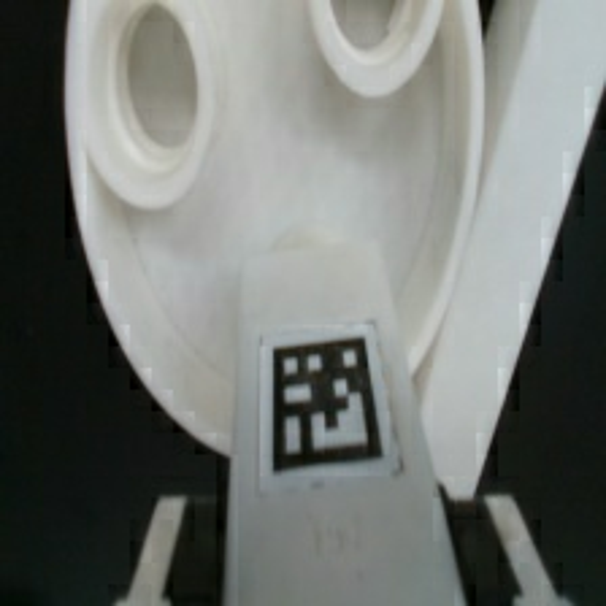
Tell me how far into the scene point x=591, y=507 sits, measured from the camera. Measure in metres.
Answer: 0.15 m, roughly.
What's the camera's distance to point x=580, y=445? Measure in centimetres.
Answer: About 15 cm from the camera.
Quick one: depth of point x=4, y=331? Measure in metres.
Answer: It's 0.15 m away.
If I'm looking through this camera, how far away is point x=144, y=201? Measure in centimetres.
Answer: It's 11 cm away.
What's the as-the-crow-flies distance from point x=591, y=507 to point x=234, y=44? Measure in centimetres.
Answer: roughly 15 cm
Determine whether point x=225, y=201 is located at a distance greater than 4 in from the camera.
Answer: Yes.
